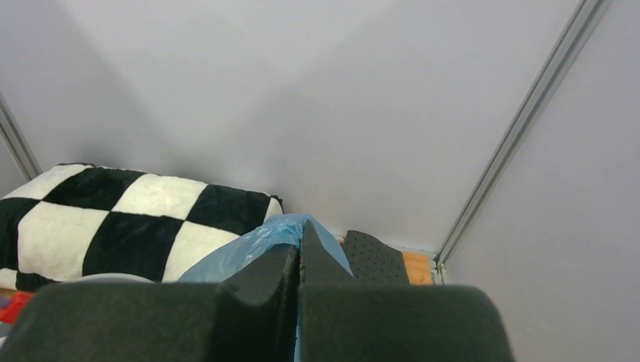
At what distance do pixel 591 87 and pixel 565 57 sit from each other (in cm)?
8.8

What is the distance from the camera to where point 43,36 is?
2.285 feet

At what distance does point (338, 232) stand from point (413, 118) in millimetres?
399

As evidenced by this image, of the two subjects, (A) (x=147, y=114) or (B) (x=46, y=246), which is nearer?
(B) (x=46, y=246)

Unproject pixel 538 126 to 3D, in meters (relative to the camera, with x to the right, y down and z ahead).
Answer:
(0.415, -0.103, 0.633)

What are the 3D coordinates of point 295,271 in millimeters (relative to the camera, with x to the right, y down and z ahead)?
(-6, 24, 89)

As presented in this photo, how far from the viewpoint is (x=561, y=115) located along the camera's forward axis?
57.4cm

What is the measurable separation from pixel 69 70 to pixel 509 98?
0.951 metres

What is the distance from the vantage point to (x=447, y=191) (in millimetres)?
826

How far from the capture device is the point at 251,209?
748 mm

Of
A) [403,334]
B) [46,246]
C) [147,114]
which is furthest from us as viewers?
[147,114]

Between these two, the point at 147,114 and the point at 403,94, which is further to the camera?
the point at 147,114

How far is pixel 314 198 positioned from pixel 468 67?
0.474m

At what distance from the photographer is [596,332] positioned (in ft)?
1.424

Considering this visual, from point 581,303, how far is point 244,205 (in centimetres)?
61.5

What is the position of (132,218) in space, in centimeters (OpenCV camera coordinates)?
(-36.9, 7.3, 64.7)

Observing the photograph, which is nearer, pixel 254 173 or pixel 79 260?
pixel 79 260

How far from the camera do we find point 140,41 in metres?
0.681

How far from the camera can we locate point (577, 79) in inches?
21.65

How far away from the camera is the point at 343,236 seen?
95.5cm

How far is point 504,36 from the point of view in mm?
594

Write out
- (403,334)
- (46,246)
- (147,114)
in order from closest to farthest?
(403,334) < (46,246) < (147,114)

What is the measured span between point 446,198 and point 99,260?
2.532 ft
